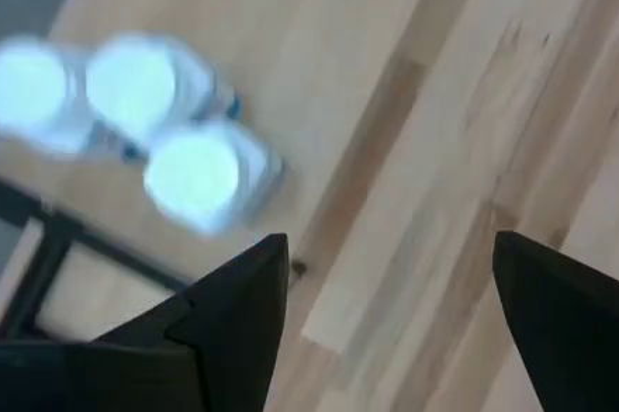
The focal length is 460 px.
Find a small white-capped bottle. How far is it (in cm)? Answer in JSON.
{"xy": [214, 169], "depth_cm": 19.0}
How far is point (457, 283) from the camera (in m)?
0.413
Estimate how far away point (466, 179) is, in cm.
41.6
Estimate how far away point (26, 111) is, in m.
0.195
